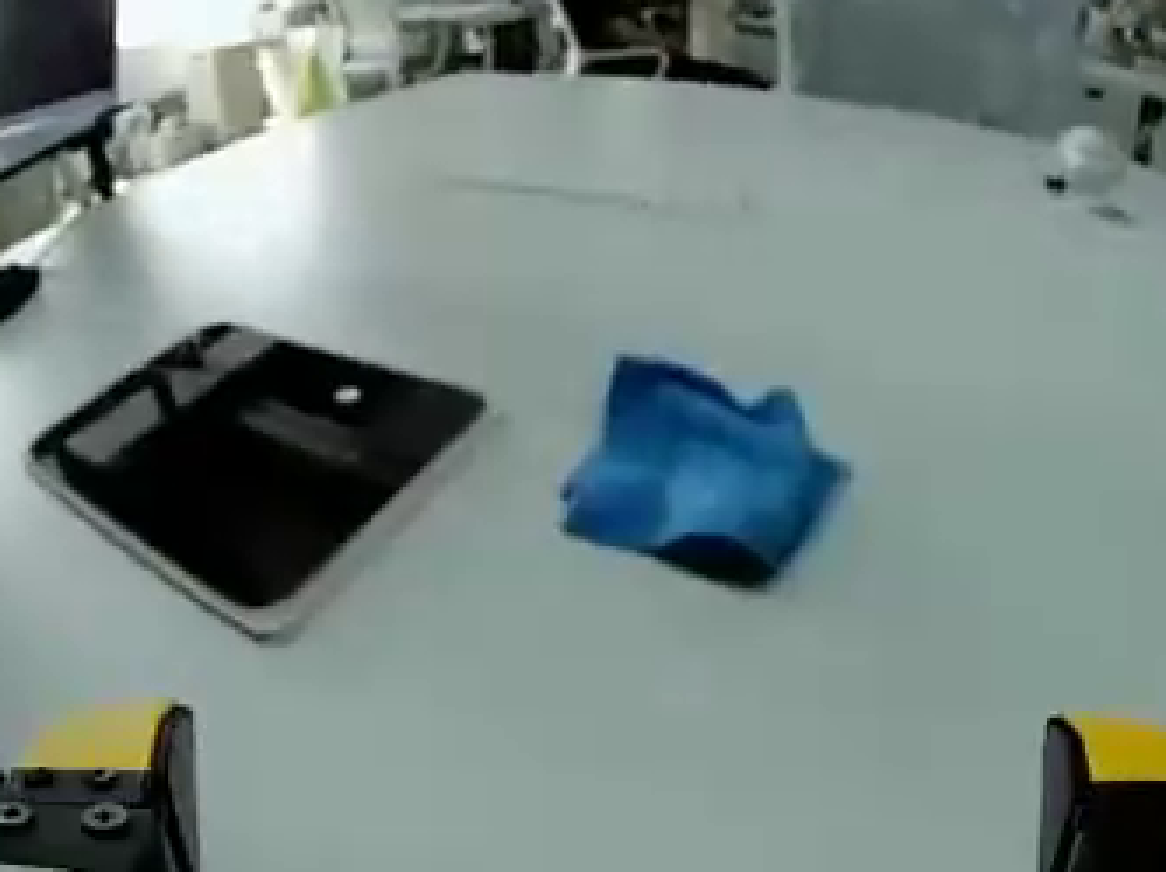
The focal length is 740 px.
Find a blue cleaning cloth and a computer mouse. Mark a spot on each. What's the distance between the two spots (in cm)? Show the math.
Blue cleaning cloth: at (709, 481), depth ~ 27.8 cm
Computer mouse: at (8, 285), depth ~ 50.4 cm
Offset across the image ~ 57.5 cm
Depth offset = 50.4 - 27.8 = 22.6 cm
Straight-line distance = sqrt(offset across the image**2 + depth offset**2) = sqrt(57.5**2 + 22.6**2) = 61.8 cm
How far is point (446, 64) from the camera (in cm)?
391.9
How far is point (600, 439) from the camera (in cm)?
33.0
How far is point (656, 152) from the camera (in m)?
0.745
